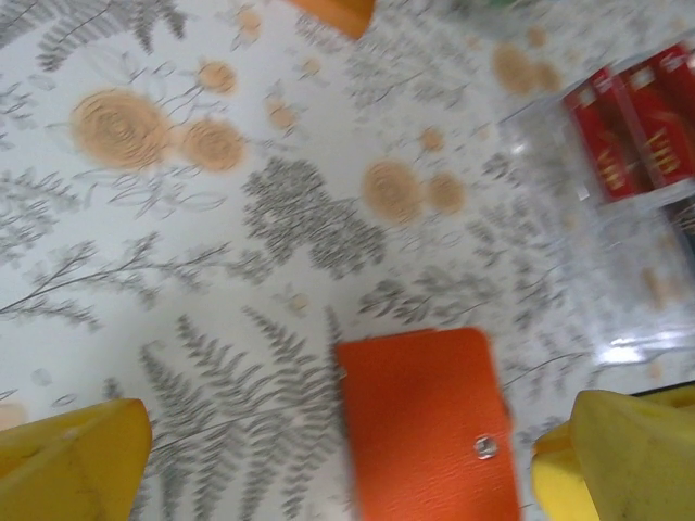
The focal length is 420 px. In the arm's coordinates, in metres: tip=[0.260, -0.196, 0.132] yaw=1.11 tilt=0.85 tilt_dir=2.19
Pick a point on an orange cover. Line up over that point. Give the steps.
Orange cover: pixel (429, 423)
Going straight down, the gripper lands at: (238, 397)
Gap right in the picture ≈ 0.079 m
Gap up in the picture ≈ -0.013 m
Picture right, in the arm's axes = (cos(yaw), sin(yaw)) = (cos(1.11), sin(1.11)) = (0.445, 0.896)
Picture up, in the arm's axes = (-sin(yaw), cos(yaw)) = (-0.896, 0.445)
Move = gap right * picture right + gap up * picture up = 0.079 * (0.445, 0.896) + (-0.013) * (-0.896, 0.445) = (0.047, 0.065) m
Target = tip + move = (0.260, -0.196) + (0.047, 0.065) = (0.307, -0.131) m
Length of the move = sqrt(0.047^2 + 0.065^2) = 0.080 m
Lined up to begin with (within 0.02 m)? 0.080 >= 0.02, so no
